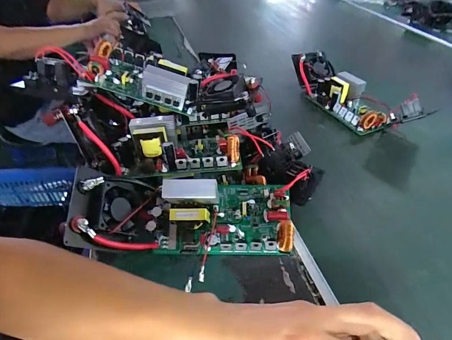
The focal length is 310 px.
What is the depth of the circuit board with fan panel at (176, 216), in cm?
41.4
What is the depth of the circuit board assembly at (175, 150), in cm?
49.6
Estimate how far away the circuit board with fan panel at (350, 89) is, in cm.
69.5
